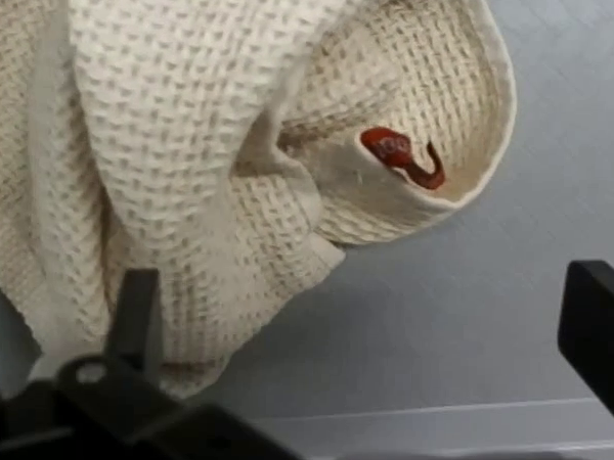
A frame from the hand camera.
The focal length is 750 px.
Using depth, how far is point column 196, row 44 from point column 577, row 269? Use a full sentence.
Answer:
In the real scene, point column 196, row 44 and point column 577, row 269 are separated by 9.4 cm, point to point.
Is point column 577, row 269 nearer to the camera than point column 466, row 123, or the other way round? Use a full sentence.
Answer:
Comparing how far point column 466, row 123 and point column 577, row 269 are from the camera, the nearer is point column 577, row 269.
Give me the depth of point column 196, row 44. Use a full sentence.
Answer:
Measured from the camera, point column 196, row 44 is 16.6 cm away.
